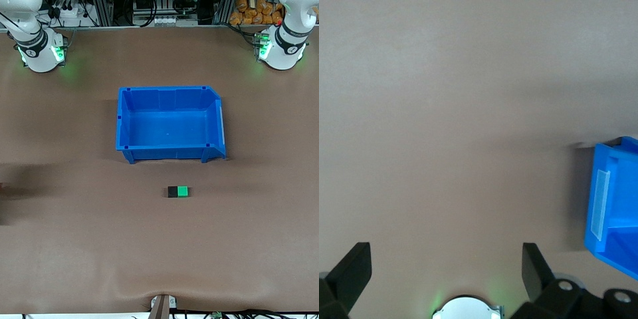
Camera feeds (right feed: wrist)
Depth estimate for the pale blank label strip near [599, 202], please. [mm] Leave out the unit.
533

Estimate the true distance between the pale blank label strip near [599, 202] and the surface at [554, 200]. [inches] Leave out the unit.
3.8

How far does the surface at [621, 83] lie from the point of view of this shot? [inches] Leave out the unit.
20.4

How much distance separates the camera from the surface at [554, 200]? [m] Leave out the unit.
0.597

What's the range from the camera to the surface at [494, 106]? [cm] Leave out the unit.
52.8

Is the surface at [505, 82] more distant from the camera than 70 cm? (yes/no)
no

